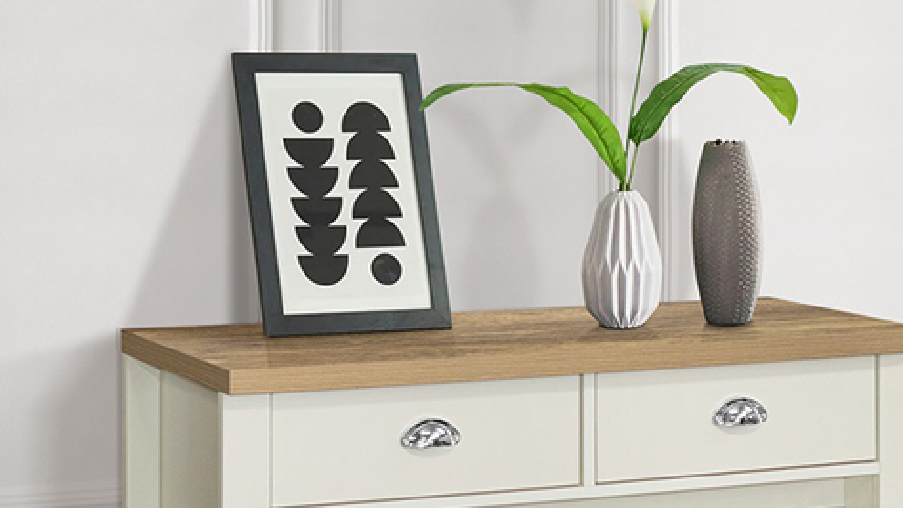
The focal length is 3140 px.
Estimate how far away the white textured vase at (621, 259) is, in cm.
456.0
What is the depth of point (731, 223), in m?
4.635
